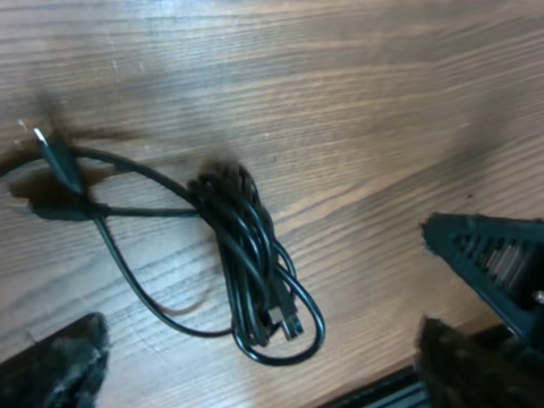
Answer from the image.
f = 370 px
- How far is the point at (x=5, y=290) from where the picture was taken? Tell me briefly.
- Approximately 203 mm.
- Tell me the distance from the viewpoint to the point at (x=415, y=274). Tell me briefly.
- Approximately 316 mm.
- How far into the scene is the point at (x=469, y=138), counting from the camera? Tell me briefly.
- Approximately 285 mm.
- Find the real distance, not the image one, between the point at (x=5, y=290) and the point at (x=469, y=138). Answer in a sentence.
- It's about 329 mm.
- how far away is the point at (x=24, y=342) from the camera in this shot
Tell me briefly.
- Estimated at 217 mm.
